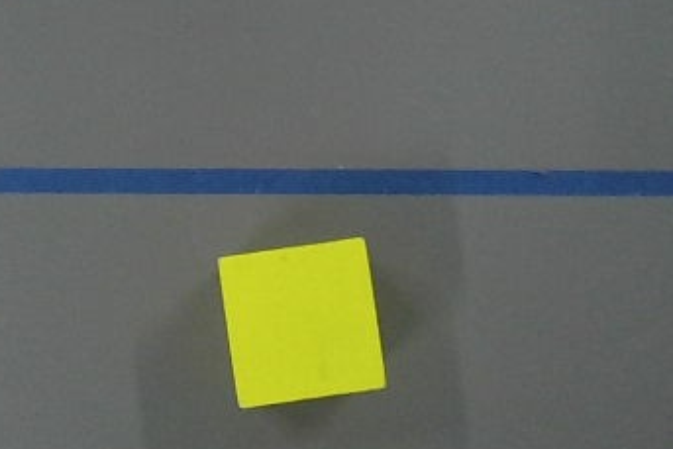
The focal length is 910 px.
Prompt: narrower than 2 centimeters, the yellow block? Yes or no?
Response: no

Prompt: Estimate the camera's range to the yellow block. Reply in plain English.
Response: Roughly 31 centimeters.

